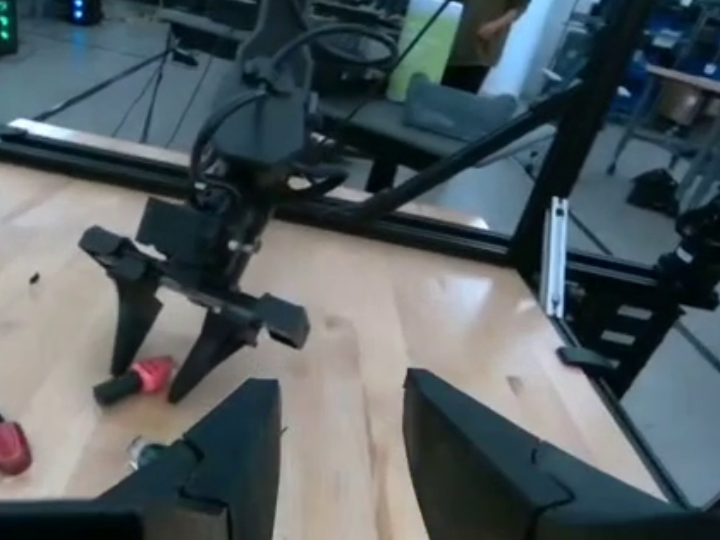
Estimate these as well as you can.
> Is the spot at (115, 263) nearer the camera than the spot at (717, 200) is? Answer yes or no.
Yes
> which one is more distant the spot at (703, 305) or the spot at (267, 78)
The spot at (703, 305)
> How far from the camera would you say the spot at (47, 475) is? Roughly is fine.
30 centimeters
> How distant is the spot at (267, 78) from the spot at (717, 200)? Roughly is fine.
62 centimeters
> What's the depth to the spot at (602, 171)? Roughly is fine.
479 centimeters
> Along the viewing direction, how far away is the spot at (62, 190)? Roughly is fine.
62 centimeters
